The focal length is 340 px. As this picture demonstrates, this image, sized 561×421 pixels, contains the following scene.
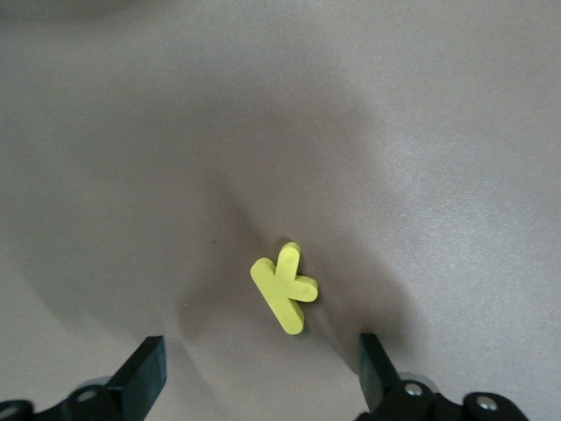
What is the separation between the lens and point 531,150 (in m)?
0.120

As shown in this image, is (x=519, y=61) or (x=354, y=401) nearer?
(x=519, y=61)

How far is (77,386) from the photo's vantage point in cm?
16.2

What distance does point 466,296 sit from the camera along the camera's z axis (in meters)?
0.132

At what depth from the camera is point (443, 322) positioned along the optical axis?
5.33 inches

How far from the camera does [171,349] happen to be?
152mm

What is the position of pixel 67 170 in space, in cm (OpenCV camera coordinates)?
(-9.2, -1.9, 14.3)

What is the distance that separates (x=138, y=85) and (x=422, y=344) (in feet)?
0.506

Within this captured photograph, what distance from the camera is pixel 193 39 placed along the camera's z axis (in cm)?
12.8

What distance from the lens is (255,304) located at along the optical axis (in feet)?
0.471

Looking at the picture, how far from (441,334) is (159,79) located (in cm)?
15.1

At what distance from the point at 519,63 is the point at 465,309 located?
0.092m

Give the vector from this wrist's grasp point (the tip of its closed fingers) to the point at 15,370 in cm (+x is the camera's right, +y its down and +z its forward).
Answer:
(-12.0, 1.4, 0.0)

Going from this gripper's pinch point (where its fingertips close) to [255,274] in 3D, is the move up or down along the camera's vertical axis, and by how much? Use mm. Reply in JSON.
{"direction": "up", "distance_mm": 39}

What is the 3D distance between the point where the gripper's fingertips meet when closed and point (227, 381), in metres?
0.023

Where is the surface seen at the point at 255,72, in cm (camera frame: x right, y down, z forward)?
(-1.0, -5.3, 12.7)

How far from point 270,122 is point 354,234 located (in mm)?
54

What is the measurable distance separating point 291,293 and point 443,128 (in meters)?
0.083

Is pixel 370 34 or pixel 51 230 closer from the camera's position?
pixel 370 34

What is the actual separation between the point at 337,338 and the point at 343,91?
99mm

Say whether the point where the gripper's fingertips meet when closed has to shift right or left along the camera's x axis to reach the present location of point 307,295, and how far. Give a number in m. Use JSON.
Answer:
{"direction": "right", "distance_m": 0.020}

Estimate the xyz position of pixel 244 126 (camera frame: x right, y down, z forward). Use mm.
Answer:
(-15, -34, 131)

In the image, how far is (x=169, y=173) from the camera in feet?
0.452

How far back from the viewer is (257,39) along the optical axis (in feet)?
0.410
